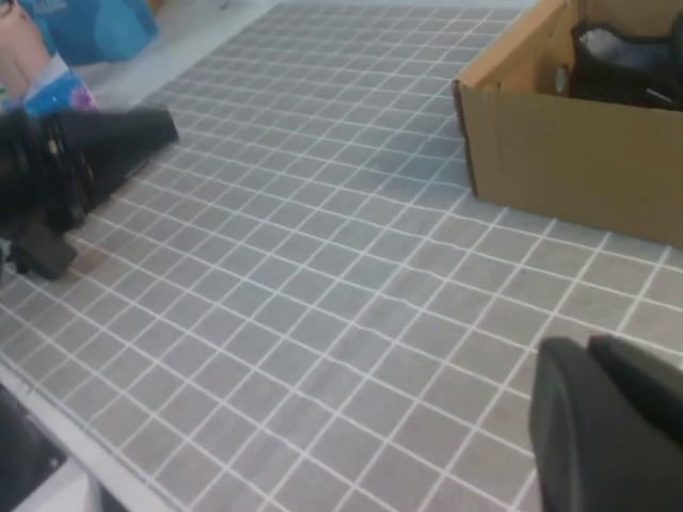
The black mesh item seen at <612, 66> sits 61 cm from the camera.
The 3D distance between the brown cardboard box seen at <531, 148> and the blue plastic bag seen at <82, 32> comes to 109 cm.
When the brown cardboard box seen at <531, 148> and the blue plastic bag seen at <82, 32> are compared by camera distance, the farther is the blue plastic bag.
